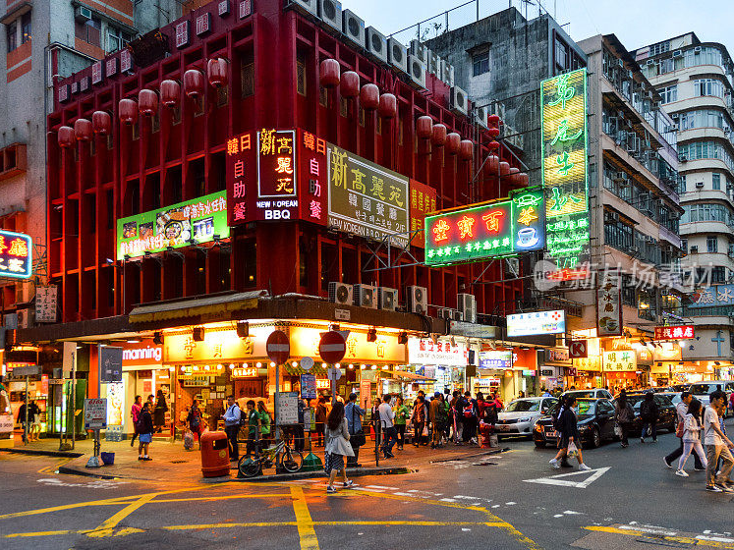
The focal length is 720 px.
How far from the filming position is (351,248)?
26276 millimetres

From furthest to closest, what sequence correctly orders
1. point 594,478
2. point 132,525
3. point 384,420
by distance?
point 384,420 → point 594,478 → point 132,525

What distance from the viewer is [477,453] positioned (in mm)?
22182

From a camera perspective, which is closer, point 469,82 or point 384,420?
point 384,420

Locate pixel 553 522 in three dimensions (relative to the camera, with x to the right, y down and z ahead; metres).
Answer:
(2.74, 3.64, 10.57)

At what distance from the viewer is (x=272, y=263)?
23.3m

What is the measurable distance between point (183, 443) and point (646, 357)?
3657cm

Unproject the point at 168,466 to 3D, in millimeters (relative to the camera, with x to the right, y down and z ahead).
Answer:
(-5365, 5164, 19361)

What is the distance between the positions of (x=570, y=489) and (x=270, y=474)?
266 inches

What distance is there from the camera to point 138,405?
23663 mm

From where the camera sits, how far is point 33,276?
3041 cm

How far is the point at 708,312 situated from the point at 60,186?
60.9m

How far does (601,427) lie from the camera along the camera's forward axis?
74.8ft

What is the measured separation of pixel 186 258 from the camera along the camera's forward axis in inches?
1011

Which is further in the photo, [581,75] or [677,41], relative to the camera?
[677,41]

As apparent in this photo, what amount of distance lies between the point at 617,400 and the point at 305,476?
40.4ft

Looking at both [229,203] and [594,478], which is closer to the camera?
[594,478]

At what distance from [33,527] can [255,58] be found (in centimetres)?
1726

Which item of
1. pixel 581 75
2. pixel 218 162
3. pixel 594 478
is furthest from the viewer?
pixel 581 75

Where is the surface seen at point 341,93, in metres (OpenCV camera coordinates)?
(-0.91, -6.48, 25.68)

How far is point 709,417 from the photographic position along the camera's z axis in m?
13.3

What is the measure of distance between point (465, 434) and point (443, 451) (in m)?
2.47

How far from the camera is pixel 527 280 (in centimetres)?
3888
